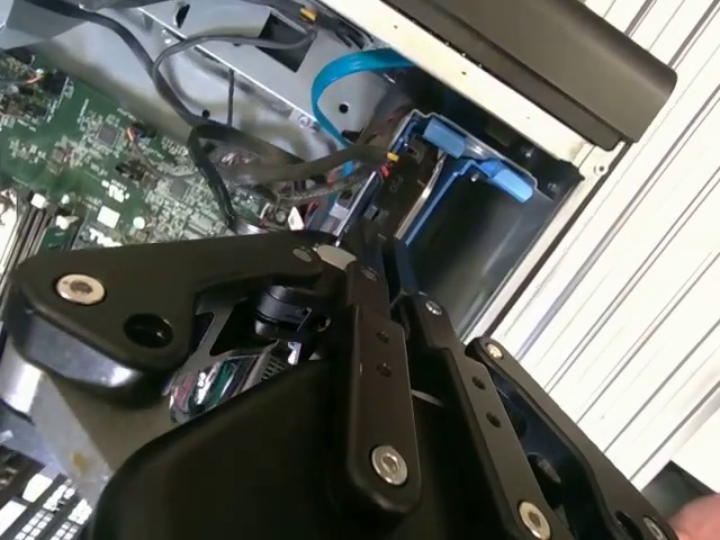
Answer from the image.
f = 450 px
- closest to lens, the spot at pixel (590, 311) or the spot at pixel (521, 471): spot at pixel (521, 471)
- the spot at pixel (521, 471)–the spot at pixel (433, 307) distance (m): 0.059
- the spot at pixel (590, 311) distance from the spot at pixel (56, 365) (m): 0.360
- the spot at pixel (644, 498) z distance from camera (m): 0.087
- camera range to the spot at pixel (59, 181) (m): 0.321
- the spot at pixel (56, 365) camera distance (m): 0.065
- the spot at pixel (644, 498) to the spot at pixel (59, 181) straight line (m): 0.377
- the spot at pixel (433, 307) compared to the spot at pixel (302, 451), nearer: spot at pixel (302, 451)
